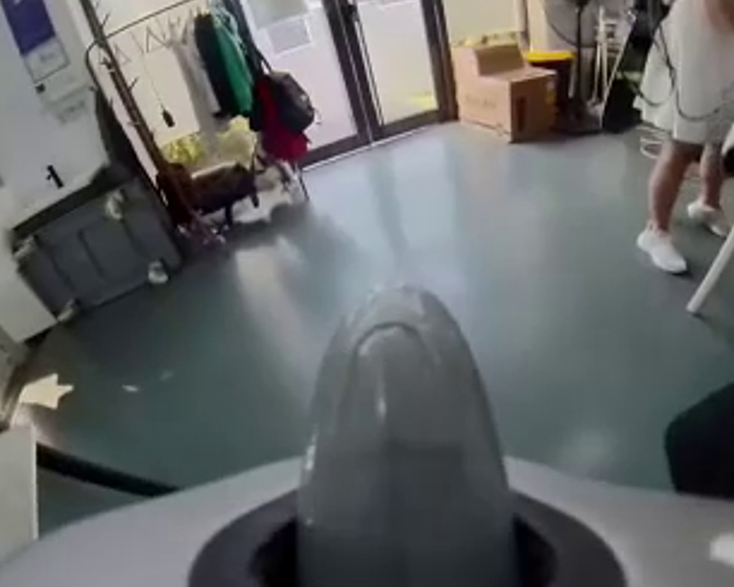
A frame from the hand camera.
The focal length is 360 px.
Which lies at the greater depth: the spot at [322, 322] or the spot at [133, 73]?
The spot at [133, 73].
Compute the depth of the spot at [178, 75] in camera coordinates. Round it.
2.0 metres.
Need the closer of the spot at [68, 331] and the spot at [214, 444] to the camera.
The spot at [214, 444].
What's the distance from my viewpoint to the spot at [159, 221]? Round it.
2.1 metres.
